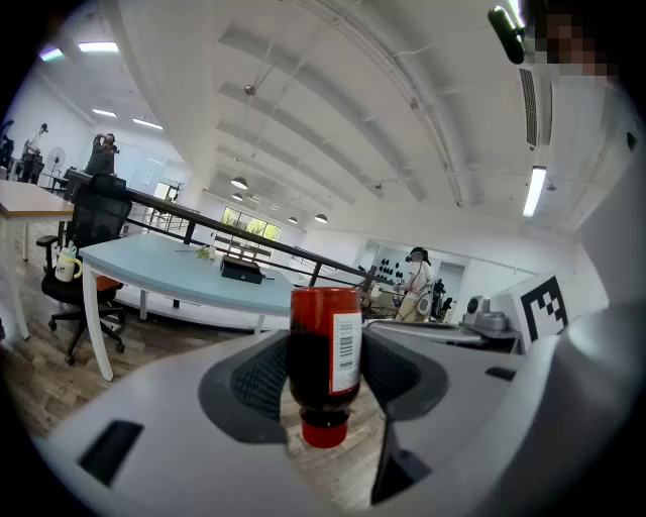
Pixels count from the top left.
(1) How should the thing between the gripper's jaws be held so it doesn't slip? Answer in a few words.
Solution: Firmly around its middle, without crushing it.
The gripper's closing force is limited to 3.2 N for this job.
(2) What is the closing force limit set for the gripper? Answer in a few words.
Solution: 3.2 N
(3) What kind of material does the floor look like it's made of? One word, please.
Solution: Wood
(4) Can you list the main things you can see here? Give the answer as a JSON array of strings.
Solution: ["upside-down bottle with a red cap", "gripper jaws", "light blue table", "black office chair", "black railing", "people", "ceiling lights", "black and white square marker"]
(5) Is the distance from the camera to pixel <338, 183> smaller than the distance from the camera to the bottle seen at <325, 354>? (Y/N)
Solution: N
